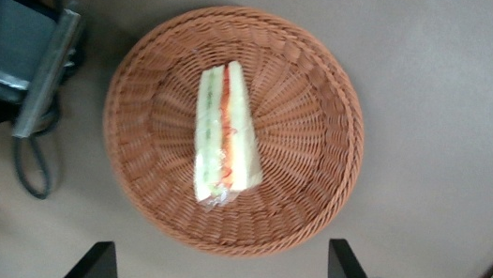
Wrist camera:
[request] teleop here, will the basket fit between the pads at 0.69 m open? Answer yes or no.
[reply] yes
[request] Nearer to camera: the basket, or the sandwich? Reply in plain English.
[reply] Of the two, the basket and the sandwich, the one nearest the camera is the sandwich.
